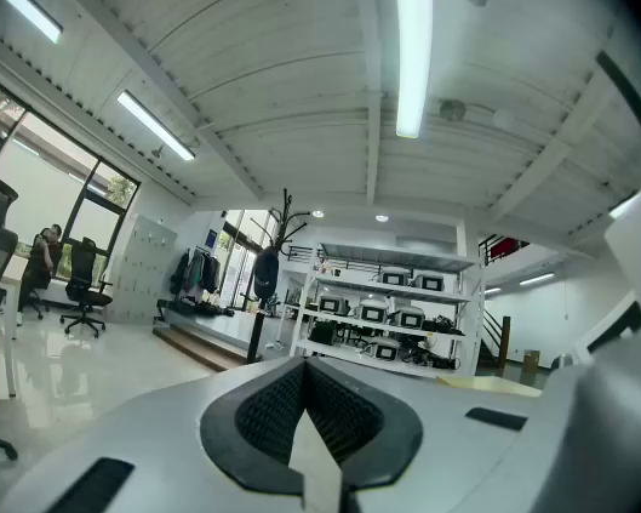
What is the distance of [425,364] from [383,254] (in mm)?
1364

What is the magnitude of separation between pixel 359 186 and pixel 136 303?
4.157 meters

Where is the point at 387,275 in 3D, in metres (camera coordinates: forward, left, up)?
(2.020, -0.754, -0.212)

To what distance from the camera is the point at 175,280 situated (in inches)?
125.67

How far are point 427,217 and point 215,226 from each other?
480.5 cm

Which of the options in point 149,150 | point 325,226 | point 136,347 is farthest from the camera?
point 325,226

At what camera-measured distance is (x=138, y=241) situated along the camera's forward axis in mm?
2190

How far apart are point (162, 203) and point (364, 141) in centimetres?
382.4

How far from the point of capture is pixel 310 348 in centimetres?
177.0

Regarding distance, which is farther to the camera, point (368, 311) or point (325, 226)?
point (325, 226)

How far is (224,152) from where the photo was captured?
2.119m

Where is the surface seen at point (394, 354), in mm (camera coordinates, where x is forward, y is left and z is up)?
(1767, -818, -1041)

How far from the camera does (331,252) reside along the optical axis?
2510 mm

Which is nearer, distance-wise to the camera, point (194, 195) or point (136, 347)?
point (136, 347)

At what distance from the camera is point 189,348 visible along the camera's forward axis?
1944mm

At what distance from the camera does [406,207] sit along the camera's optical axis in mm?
2577

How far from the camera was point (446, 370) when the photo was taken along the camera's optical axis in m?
1.639

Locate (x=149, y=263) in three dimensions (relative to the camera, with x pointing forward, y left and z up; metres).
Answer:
(2.419, 2.979, -0.078)

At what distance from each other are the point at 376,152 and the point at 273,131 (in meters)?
1.171

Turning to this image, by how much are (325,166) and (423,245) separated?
5.024m

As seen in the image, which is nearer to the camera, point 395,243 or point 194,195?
point 194,195

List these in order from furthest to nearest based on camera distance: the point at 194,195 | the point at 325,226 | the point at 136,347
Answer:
1. the point at 325,226
2. the point at 194,195
3. the point at 136,347

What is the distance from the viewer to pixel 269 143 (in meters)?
2.058
